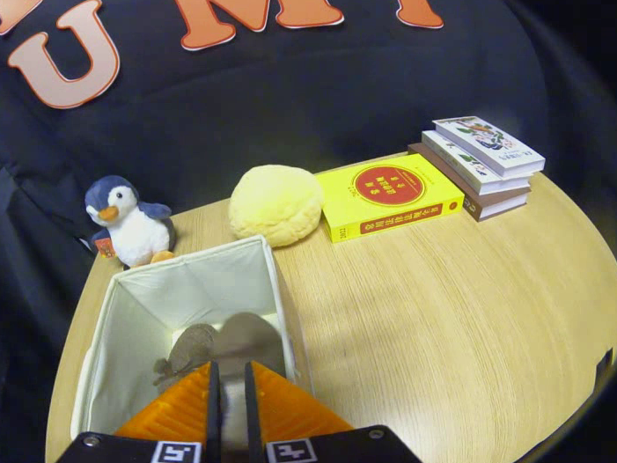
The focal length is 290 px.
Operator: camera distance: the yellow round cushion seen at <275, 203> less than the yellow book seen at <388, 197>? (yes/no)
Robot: Yes.
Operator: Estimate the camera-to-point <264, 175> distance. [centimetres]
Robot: The depth is 48 centimeters.
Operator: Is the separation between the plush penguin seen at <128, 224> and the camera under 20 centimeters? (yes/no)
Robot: No.
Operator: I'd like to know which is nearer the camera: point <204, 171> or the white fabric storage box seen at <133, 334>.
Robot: The white fabric storage box seen at <133, 334>.
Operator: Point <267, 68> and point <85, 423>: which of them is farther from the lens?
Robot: I think point <267, 68>.
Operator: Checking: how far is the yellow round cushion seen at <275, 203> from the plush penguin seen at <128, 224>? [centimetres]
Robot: The distance is about 28 centimeters.
